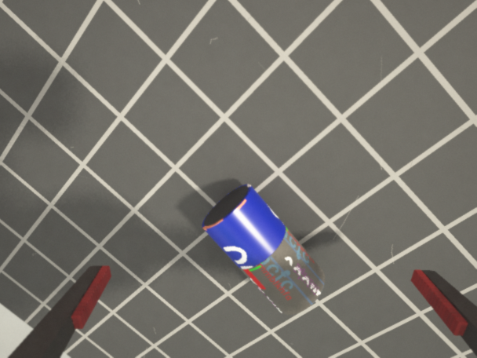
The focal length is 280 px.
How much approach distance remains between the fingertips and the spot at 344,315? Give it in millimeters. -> 28 mm
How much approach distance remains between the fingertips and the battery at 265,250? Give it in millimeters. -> 10 mm
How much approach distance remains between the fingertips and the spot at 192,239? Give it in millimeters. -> 39 mm
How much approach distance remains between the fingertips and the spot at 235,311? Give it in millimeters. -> 35 mm
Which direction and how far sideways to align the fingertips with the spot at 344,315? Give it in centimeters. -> Right 4.7 cm
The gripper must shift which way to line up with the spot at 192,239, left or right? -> Left
